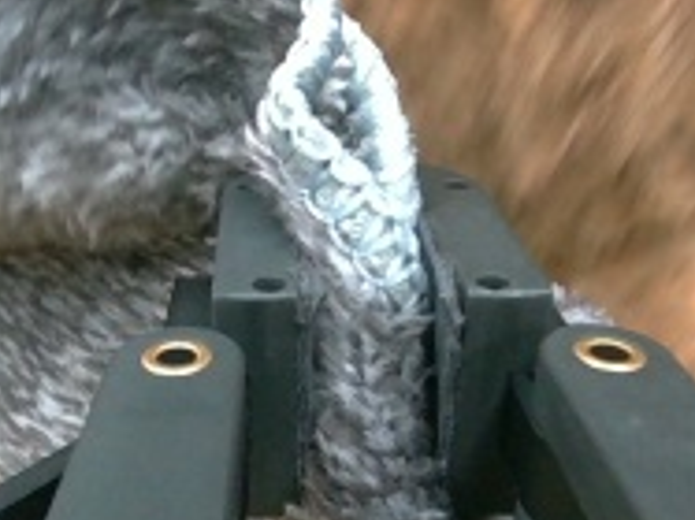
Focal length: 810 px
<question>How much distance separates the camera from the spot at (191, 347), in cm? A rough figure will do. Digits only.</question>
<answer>8</answer>
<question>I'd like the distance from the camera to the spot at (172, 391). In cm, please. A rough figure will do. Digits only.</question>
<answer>7</answer>
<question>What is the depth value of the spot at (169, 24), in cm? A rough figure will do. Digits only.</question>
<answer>11</answer>
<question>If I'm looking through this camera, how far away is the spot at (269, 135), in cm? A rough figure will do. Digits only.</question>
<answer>9</answer>
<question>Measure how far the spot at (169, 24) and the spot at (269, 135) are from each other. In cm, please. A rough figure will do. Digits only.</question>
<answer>3</answer>
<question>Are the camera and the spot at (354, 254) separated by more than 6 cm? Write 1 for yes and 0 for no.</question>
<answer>1</answer>
